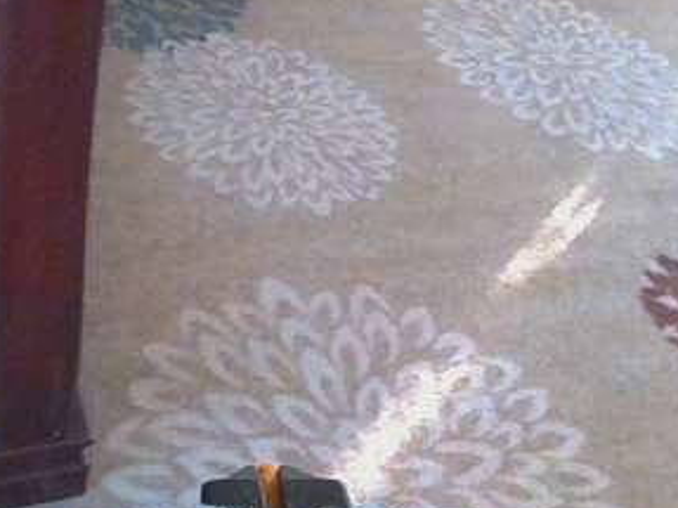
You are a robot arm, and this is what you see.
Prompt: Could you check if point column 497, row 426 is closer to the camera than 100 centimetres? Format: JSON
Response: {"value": true}

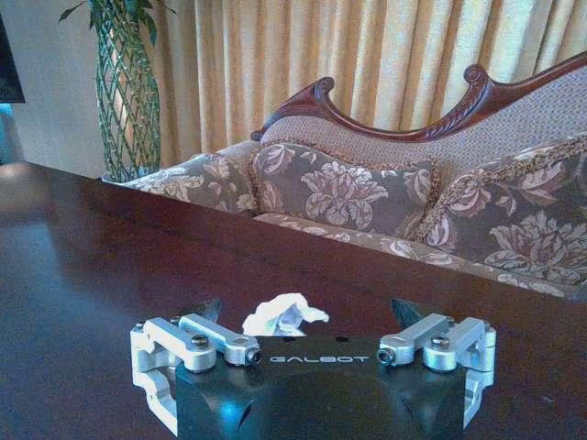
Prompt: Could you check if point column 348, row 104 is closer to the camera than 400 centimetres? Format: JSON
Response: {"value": true}

